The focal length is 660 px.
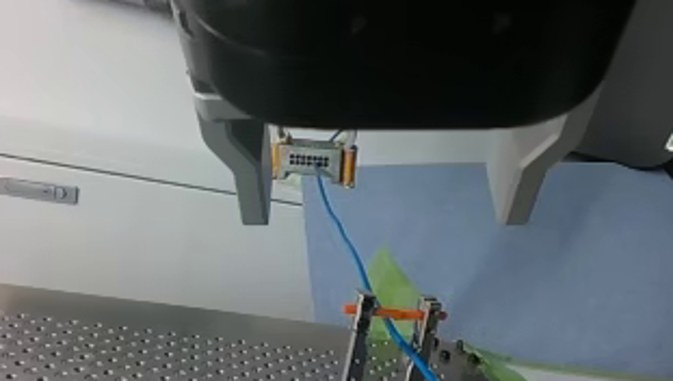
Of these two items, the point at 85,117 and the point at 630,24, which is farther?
the point at 85,117

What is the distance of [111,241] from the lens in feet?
3.349

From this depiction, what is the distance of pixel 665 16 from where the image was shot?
1108 millimetres

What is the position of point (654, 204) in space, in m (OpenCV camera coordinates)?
(0.513, 0.023, 1.068)

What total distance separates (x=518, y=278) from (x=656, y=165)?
1.364 ft

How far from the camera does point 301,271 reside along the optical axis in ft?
3.472

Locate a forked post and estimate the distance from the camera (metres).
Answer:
(355, 356), 0.227 metres

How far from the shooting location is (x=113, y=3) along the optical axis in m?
1.212

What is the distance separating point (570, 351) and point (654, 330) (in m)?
0.129

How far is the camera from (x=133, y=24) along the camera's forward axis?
1.222 m

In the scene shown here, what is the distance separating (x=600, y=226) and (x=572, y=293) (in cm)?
16.8

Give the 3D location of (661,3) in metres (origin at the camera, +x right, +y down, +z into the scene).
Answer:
(0.542, -0.313, 1.105)

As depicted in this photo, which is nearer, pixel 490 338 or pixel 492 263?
pixel 490 338

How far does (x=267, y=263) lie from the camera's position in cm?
105.0

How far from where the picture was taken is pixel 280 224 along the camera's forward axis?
105.0 centimetres

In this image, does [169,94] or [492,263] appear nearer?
[492,263]

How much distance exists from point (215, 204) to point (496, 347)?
48.0cm

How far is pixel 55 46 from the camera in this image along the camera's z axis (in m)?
1.210
